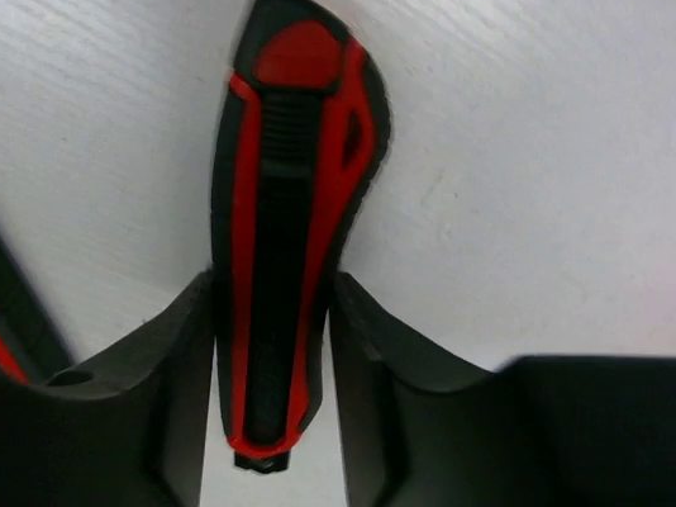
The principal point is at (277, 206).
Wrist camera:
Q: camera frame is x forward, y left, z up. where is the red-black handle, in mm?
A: 113, -3, 12
